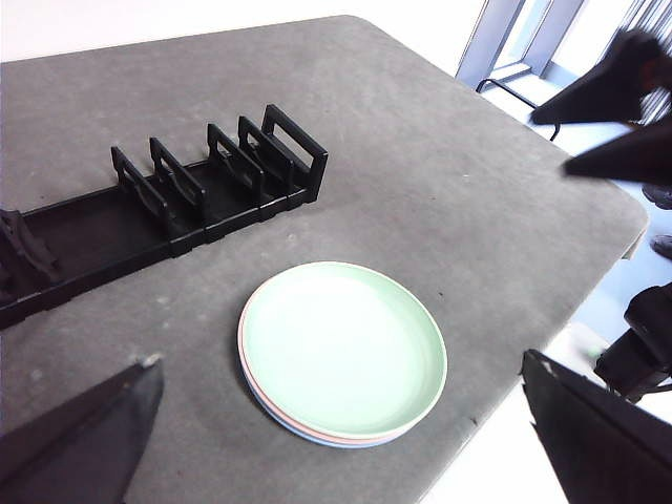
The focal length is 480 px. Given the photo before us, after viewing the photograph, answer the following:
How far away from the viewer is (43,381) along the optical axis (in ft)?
1.328

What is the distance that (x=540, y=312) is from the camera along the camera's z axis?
0.617 meters

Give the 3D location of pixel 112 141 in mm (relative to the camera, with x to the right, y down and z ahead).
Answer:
(-304, -147, 631)

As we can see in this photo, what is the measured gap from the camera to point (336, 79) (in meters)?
0.905

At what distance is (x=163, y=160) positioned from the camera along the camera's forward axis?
1.937 ft

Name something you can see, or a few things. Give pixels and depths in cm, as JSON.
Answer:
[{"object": "dark grey table", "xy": [473, 200], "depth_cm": 75.1}]

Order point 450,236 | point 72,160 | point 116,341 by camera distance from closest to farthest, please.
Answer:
point 116,341, point 72,160, point 450,236

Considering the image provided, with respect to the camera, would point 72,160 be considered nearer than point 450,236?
Yes

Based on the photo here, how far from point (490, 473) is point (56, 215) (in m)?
0.517

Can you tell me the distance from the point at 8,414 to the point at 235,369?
7.17 inches

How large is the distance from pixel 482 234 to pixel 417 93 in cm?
38.7

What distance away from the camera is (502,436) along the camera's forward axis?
0.488m

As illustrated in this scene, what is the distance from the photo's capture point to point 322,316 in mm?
517

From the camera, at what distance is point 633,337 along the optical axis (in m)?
0.520

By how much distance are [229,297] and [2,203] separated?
0.879ft

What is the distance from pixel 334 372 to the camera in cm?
47.6

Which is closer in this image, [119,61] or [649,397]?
[649,397]

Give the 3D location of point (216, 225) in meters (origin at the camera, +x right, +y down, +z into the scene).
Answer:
(-0.146, -0.031, 0.546)
